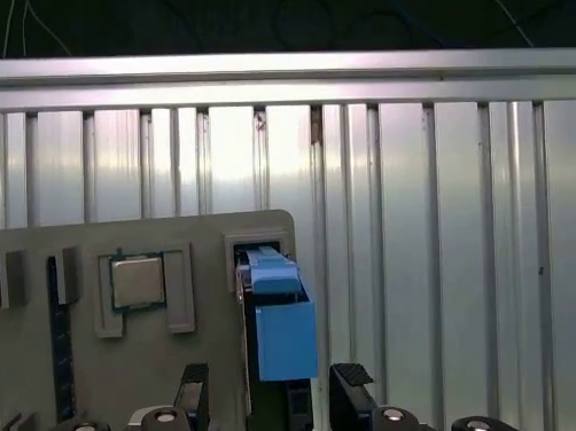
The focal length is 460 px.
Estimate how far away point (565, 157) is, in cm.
32.4
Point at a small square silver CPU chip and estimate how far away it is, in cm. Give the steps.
Position in the image: (138, 274)
Endpoints: (113, 284), (162, 280)
Apparent size = sqrt((162 - 113)^2 + (284 - 280)^2) = 49 px
Physical size ≈ 3.2 cm
Distance = focal length * physical size / apparent size = 460 * 3.2 / 49 = 30.0 cm
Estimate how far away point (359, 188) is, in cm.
32.1
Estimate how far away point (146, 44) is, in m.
1.154
